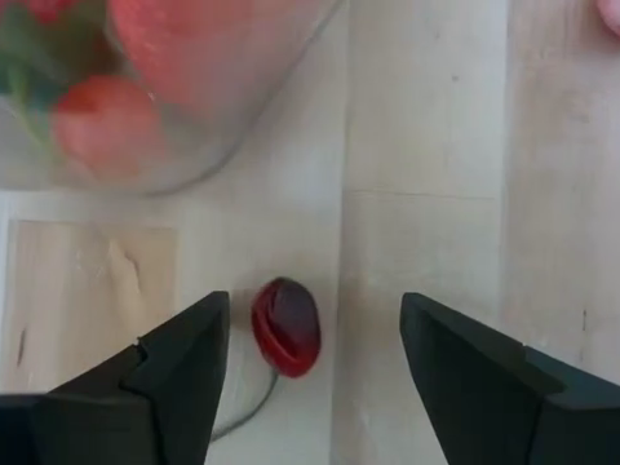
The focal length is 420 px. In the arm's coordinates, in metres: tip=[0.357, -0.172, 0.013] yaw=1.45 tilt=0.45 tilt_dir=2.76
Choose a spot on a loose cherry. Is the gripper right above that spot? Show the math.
Loose cherry: at (287, 327)
Spot straight below the gripper: (317, 309)
Gap right in the picture ≈ -0.010 m
Gap up in the picture ≈ -0.003 m
Picture right, in the arm's axes = (cos(yaw), sin(yaw)) = (cos(1.45), sin(1.45)) = (0.121, 0.993)
Picture up, in the arm's axes = (-sin(yaw), cos(yaw)) = (-0.993, 0.121)
Move = gap right × picture right + gap up × picture up = -0.010 × (0.121, 0.993) + (-0.003) × (-0.993, 0.121) = (0.002, -0.010) m
Target = tip + move = (0.357, -0.172) + (0.002, -0.010) = (0.359, -0.182) m
Length of the move = √(0.002² + (-0.010)²) = 0.010 m
Lined up (within 0.02 m)? 0.010 < 0.02, so yes
